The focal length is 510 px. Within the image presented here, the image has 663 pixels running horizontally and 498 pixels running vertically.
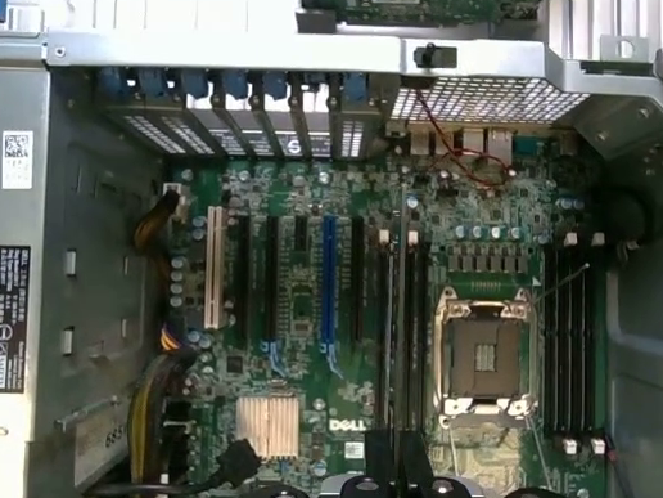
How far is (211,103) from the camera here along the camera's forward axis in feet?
0.88

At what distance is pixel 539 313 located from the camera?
0.37m

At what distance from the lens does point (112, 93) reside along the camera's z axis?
0.859ft

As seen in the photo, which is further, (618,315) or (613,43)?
(618,315)

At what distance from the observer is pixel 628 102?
0.26 meters

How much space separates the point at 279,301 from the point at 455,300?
0.13 m

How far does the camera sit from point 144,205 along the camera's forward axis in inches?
13.52

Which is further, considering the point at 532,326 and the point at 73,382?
the point at 532,326

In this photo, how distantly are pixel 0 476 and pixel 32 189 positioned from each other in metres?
0.12

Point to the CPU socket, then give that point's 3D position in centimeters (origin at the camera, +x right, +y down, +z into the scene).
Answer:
(485, 357), at (11.3, 8.0, 36.7)

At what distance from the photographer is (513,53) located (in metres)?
0.23

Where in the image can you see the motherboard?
(291, 366)

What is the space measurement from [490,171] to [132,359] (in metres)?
0.28

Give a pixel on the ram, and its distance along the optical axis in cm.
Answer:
(401,313), 36.6 cm

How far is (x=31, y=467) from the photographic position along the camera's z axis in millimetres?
224

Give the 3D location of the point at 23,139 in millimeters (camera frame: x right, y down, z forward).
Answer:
(-136, -48, 229)

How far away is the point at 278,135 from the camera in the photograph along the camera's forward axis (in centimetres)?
32.1

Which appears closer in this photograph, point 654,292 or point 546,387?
point 654,292

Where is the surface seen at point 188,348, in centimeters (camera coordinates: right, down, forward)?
(-8.7, 6.1, 31.2)

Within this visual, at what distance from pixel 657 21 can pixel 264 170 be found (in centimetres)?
34.4
